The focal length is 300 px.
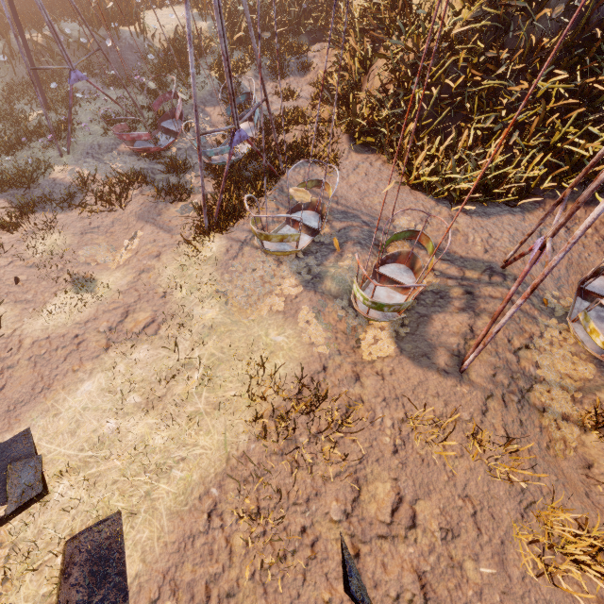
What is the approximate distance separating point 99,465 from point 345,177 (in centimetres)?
839

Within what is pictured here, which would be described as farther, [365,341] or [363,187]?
[363,187]

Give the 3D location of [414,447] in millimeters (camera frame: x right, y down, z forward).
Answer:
(1659, 2144, 4441)

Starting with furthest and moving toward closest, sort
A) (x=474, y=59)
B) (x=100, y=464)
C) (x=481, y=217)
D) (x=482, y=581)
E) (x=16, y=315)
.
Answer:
(x=474, y=59) → (x=481, y=217) → (x=16, y=315) → (x=100, y=464) → (x=482, y=581)

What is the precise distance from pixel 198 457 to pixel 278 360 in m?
1.88

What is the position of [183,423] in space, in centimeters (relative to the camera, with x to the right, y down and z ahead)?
(-182, 186, 463)

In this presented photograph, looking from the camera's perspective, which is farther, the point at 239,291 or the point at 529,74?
the point at 529,74

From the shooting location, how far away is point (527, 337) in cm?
580

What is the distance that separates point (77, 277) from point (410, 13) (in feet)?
39.5

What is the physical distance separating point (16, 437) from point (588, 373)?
31.6 feet

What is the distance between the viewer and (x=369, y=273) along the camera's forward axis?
267 inches

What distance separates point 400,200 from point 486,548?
7.10 m

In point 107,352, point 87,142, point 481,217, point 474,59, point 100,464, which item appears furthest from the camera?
point 87,142

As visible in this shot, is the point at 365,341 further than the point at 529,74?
No

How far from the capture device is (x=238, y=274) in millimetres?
6453

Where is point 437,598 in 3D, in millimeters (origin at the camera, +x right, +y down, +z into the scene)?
(1572, 3446, 3506)

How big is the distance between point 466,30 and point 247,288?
943 centimetres

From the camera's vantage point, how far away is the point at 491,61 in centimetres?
790

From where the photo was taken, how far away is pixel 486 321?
227 inches

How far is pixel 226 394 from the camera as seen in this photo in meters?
4.88

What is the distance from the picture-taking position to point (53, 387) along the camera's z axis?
4945mm

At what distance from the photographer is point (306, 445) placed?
4.45 meters

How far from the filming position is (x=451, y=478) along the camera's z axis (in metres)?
4.20
